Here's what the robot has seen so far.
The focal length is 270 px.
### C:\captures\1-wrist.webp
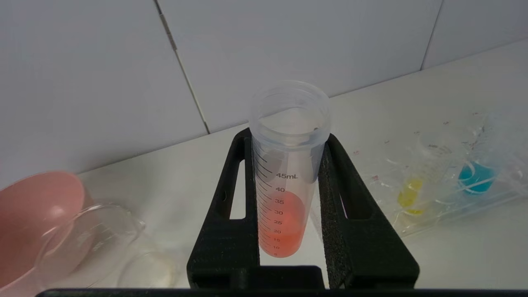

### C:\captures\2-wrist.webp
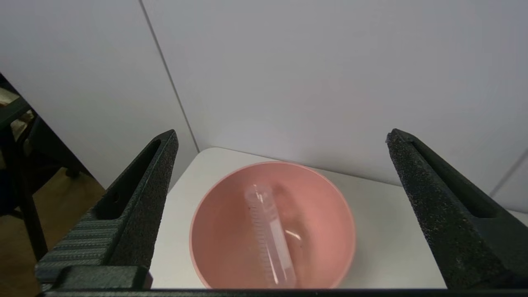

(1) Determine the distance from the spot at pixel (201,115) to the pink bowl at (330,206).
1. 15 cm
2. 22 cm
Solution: 2.
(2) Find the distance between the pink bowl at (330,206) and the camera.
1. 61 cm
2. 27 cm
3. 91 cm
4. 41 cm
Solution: 2.
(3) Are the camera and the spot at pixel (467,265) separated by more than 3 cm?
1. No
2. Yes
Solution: 2.
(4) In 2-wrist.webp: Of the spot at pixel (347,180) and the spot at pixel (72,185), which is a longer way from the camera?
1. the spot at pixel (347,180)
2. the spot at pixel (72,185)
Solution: 2.
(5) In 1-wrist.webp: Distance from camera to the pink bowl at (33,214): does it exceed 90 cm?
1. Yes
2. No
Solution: 2.
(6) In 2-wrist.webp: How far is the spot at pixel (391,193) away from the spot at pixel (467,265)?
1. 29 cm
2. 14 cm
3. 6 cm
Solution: 1.
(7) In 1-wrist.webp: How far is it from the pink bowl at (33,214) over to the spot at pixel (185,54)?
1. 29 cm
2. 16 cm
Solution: 1.
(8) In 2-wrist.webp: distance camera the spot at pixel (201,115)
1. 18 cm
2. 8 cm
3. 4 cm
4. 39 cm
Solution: 4.
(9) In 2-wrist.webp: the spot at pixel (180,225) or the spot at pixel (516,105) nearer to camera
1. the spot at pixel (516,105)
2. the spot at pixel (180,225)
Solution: 1.
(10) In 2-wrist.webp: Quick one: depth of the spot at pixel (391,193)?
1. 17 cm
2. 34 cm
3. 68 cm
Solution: 2.
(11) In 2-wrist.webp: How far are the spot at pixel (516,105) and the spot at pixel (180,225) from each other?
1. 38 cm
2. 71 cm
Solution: 1.
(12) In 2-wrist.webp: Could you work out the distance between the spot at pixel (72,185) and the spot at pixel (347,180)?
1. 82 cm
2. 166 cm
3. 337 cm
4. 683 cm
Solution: 2.
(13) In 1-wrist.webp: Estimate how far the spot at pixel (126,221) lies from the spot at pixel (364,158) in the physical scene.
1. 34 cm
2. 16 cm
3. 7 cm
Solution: 1.
